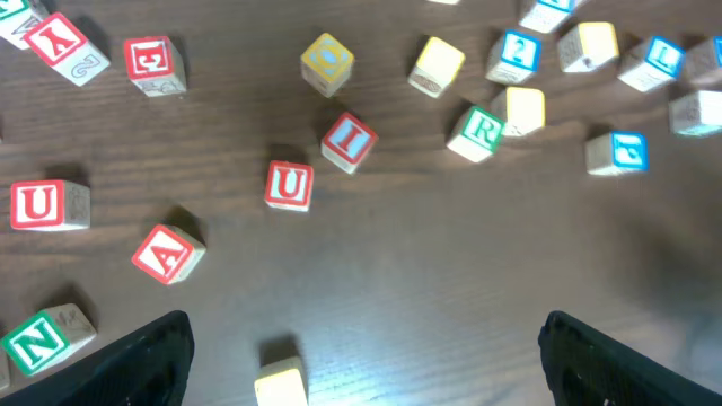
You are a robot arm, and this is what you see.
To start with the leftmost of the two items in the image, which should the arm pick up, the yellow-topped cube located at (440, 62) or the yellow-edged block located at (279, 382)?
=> The yellow-edged block.
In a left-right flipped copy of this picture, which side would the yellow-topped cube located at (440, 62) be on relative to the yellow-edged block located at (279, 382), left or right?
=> Left.
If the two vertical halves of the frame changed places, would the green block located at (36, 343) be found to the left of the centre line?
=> No.
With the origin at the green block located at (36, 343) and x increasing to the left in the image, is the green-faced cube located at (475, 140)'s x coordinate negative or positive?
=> Negative.
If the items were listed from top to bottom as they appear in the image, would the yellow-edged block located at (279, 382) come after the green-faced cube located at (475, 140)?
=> Yes.
